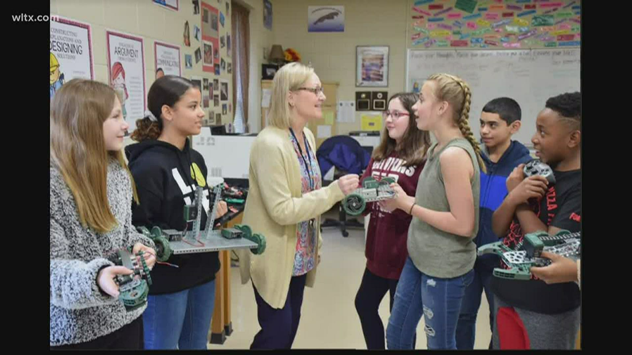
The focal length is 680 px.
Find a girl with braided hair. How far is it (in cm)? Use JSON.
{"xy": [438, 220], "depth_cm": 254.3}
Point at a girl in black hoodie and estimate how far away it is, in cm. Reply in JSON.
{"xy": [165, 209], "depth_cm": 254.8}
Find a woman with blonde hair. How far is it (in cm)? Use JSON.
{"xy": [287, 206], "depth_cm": 269.1}
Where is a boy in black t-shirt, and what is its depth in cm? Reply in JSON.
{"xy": [550, 215], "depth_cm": 222.8}
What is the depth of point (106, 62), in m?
3.348
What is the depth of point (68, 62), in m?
3.017
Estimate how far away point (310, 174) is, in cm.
290.6
